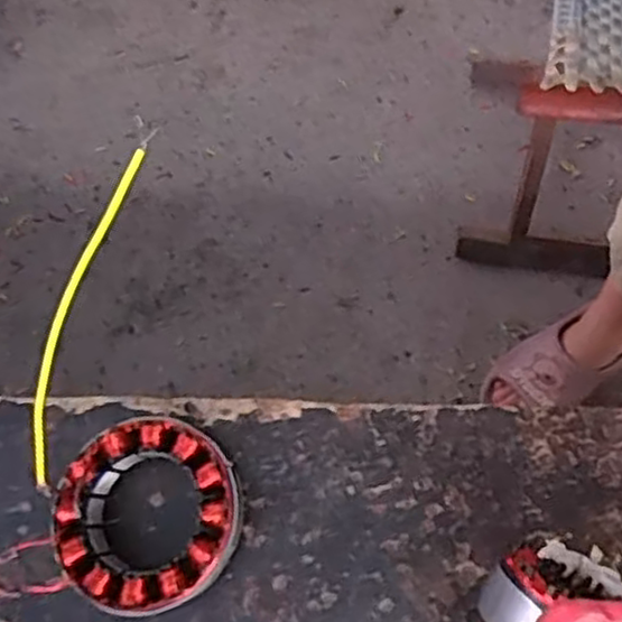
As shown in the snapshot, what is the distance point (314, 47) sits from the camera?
113.1 cm

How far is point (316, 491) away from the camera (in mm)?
419

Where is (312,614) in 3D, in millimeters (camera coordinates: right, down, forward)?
(2, 147, 404)

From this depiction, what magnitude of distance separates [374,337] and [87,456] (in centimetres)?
64.4

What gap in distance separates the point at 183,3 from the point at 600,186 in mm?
692

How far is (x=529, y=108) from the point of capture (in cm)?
65.5

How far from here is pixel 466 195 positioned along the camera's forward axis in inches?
41.25

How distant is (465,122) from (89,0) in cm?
61.6

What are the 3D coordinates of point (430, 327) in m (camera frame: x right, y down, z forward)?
(0.159, 0.017, 1.008)

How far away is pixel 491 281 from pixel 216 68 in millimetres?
516

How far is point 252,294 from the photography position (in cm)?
104.2

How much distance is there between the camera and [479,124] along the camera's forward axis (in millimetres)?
1079

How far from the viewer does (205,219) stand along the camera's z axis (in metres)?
1.07

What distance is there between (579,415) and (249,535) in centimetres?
18.5

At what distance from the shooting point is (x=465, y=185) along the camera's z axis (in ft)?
3.45

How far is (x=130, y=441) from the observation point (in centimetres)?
39.8

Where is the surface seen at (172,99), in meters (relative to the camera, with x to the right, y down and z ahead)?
(-0.202, -0.317, 1.125)
